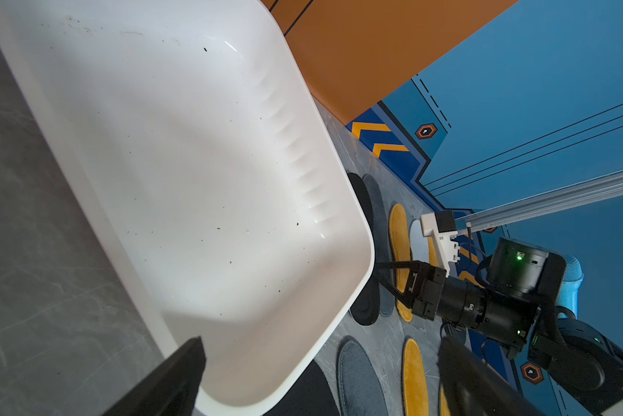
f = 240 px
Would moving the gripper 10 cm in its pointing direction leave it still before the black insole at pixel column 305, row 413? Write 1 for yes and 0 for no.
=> 0
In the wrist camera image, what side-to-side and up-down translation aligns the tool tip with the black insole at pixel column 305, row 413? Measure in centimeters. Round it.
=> 2 left and 20 down
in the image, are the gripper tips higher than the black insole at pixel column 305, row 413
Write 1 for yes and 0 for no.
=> 1
